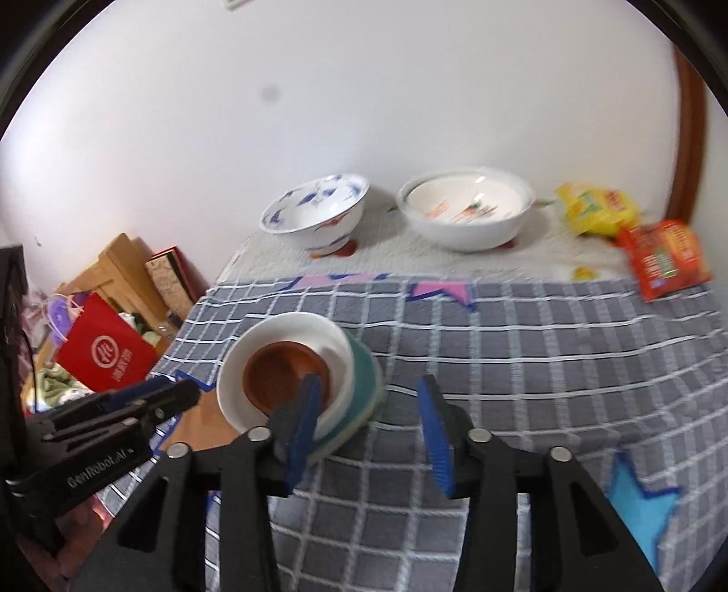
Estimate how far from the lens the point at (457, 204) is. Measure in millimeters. I'd estimate 431 mm.
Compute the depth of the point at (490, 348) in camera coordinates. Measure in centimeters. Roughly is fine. I'd say 26 cm.
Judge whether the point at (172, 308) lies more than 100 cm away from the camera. Nope
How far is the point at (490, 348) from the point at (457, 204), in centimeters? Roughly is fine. Best guess: 27 cm.
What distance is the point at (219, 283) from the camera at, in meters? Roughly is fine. 0.45 m from the camera.
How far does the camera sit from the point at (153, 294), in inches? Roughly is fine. Roughly 28 in.
